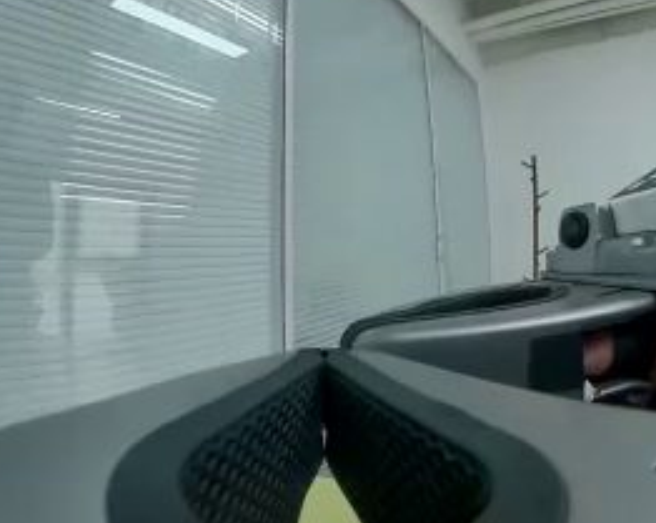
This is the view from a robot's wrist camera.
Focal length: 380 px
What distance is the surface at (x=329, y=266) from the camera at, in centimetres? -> Around 114.2 centimetres
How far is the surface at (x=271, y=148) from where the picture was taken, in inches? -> Around 37.3 inches
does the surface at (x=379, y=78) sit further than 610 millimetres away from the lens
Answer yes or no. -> Yes
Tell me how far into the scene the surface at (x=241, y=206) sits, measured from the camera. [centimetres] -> Around 89.0 centimetres
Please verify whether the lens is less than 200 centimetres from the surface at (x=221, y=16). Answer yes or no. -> Yes
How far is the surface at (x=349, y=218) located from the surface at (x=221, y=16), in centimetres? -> Around 72.3 centimetres
